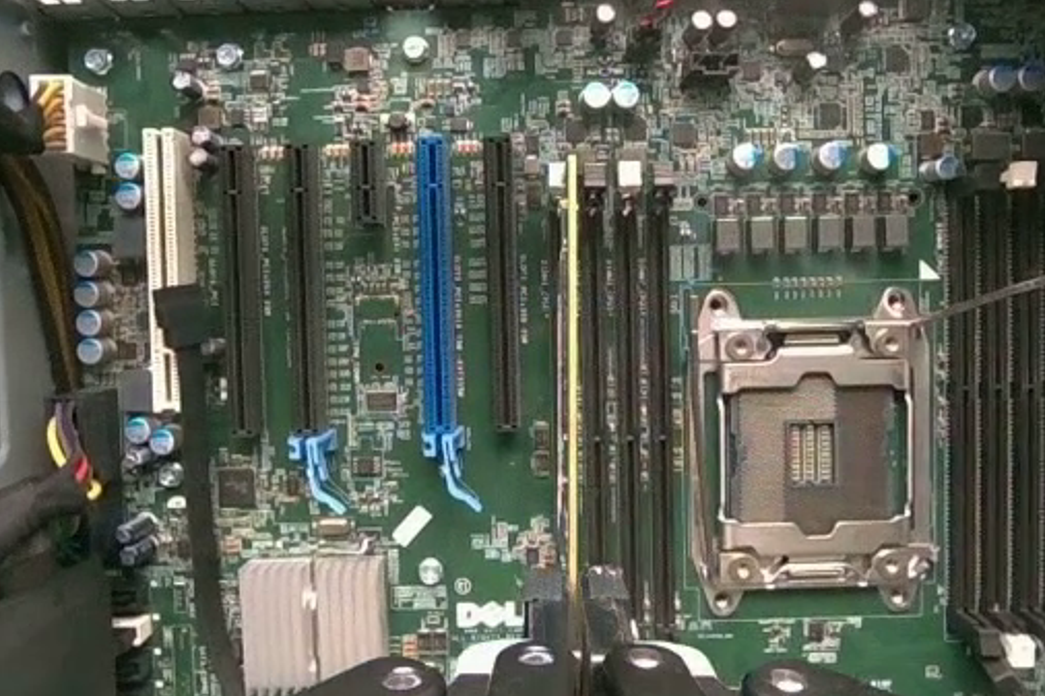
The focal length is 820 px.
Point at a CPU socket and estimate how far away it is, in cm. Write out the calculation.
Pixel: (812, 445)
Edge pixels: (806, 321), (812, 587)
Span in the image = sqrt((812 - 806)**2 + (587 - 321)**2) = 266 px
Actual span ~ 8.4 cm
Depth = focal length * actual span / span in the image = 820 * 8.4 / 266 = 25.9 cm
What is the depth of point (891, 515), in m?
0.256
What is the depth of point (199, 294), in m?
0.243
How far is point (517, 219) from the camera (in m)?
0.254
